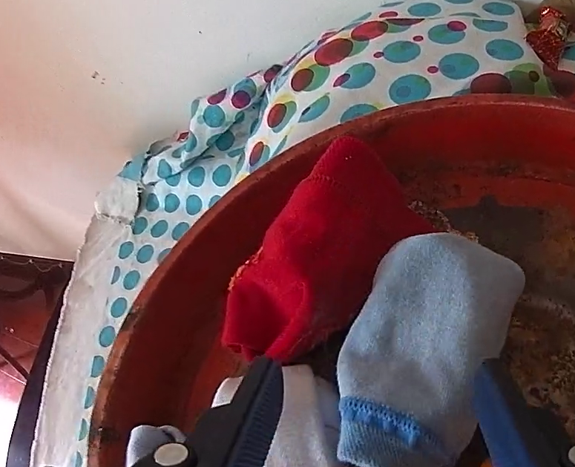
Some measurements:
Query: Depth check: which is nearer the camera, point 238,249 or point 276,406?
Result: point 276,406
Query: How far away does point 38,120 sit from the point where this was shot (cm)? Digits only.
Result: 62.4
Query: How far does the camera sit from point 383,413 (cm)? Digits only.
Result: 12.2
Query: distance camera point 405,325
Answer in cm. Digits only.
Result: 14.9
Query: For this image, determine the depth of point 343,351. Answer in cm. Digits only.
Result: 15.4
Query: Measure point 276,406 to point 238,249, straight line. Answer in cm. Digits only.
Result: 12.8
